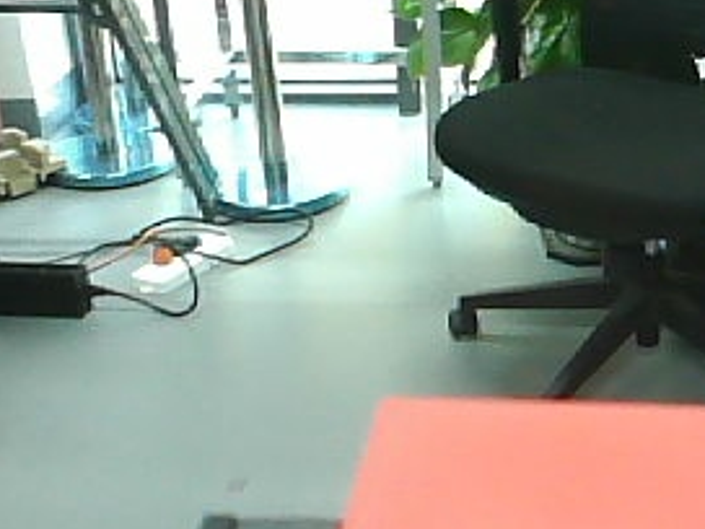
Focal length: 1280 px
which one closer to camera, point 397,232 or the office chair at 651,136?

That's the office chair at 651,136.

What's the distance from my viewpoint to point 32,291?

It's about 2.44 m away.

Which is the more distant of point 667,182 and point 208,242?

Point 208,242 is the more distant one.

